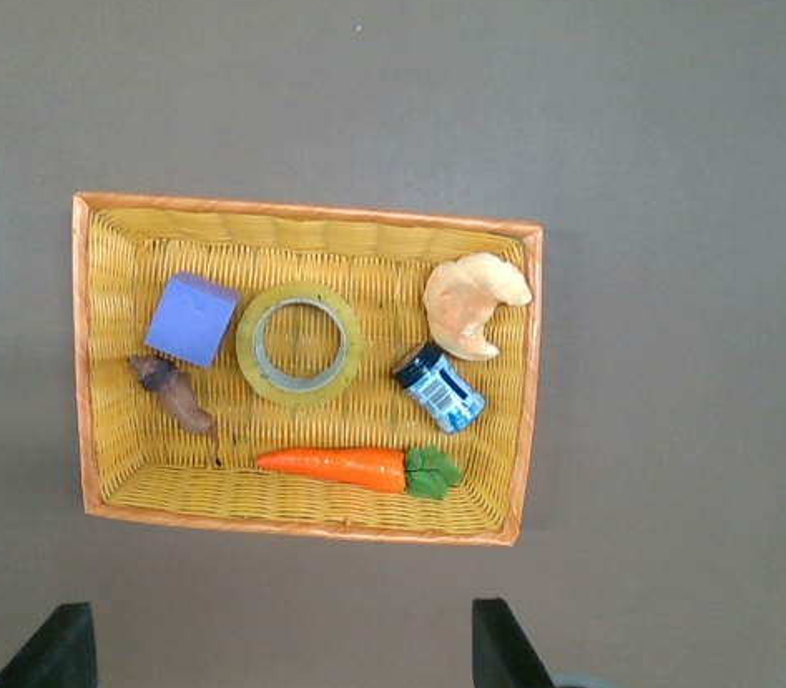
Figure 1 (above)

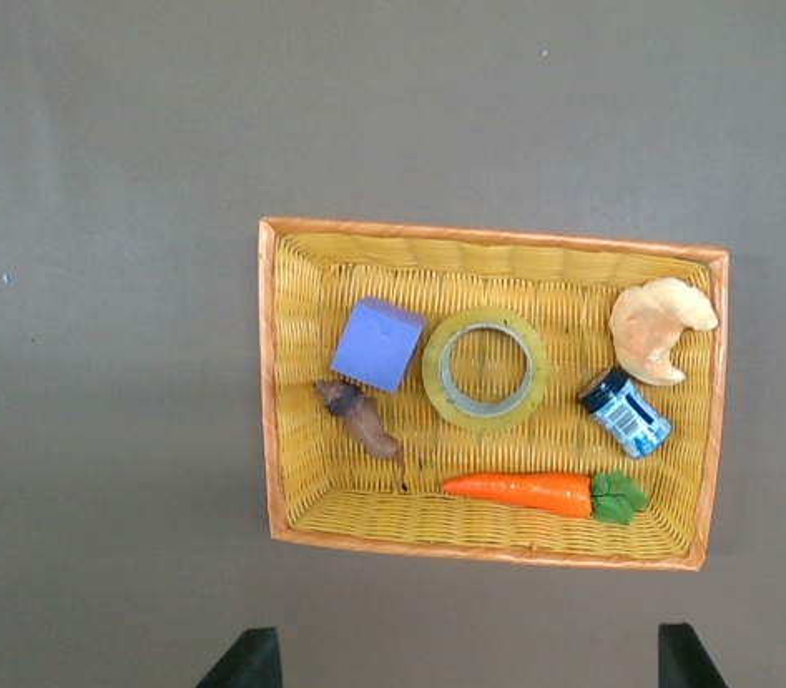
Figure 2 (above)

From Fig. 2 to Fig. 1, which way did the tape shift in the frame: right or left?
Left.

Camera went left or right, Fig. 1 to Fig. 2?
Left.

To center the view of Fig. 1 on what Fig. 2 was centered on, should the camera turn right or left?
Left.

